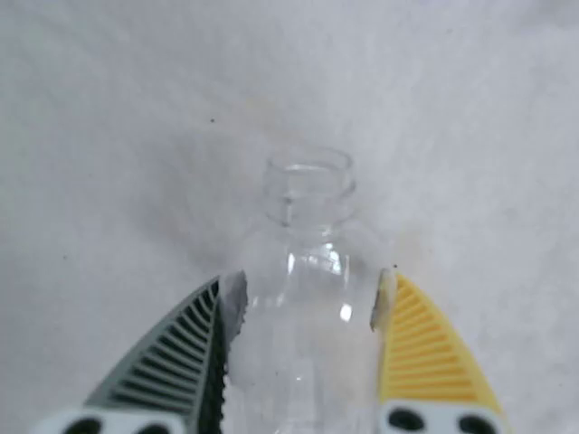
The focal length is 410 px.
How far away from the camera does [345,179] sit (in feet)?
0.39

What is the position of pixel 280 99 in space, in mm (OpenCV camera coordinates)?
(-3, -33, 113)

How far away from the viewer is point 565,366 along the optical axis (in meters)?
0.14

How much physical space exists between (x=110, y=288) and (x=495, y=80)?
129 mm

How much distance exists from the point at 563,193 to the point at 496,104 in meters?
0.04

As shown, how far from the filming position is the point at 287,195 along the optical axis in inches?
5.12

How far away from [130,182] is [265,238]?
44 millimetres

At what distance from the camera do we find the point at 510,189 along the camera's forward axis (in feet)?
0.40

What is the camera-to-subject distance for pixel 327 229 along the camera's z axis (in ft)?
0.43

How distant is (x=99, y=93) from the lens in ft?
0.37

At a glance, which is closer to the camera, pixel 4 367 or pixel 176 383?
pixel 176 383

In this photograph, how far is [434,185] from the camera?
0.12 m

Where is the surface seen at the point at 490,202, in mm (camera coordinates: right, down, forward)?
(59, -5, 122)

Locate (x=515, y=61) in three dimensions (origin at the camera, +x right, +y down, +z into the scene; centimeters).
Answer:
(6.0, -4.2, 11.0)

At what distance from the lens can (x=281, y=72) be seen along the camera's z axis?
111mm

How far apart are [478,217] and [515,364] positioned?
0.06m

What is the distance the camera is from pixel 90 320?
13.2 cm

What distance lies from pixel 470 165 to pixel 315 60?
0.176ft

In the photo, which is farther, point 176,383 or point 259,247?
point 259,247

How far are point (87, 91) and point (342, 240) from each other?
0.283 ft
